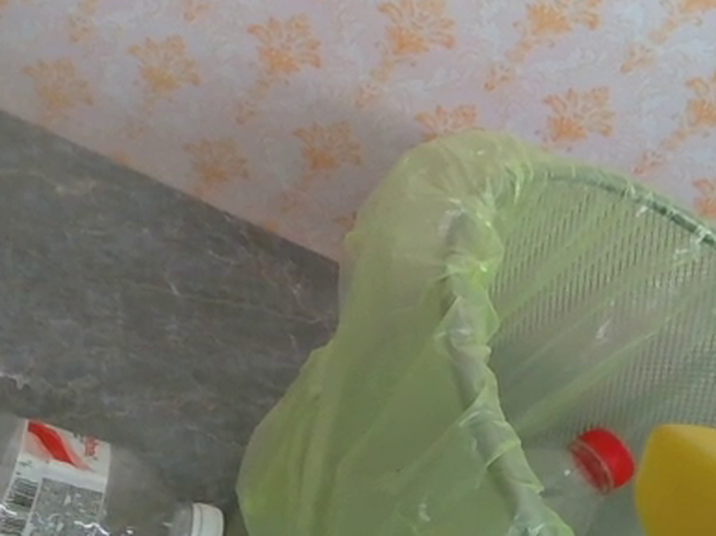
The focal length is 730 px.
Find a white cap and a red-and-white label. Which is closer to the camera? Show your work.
White cap: at (206, 535), depth ≈ 38.6 cm
Red-and-white label: at (49, 510), depth ≈ 34.4 cm
Compare the depths: 34.4 < 38.6
Closer to the camera: red-and-white label
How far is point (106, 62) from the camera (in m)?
0.56
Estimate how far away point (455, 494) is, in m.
0.20
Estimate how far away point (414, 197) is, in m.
0.27
